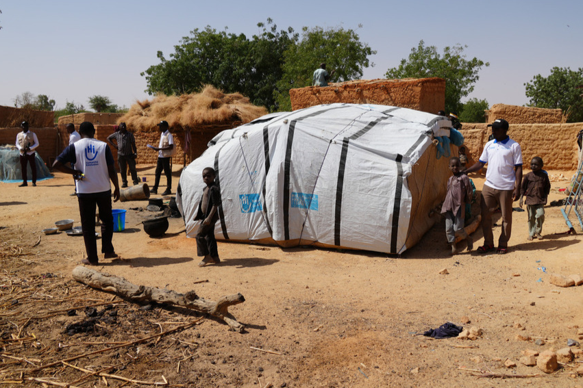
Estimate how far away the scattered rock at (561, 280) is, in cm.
419.5
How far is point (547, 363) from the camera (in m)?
2.867
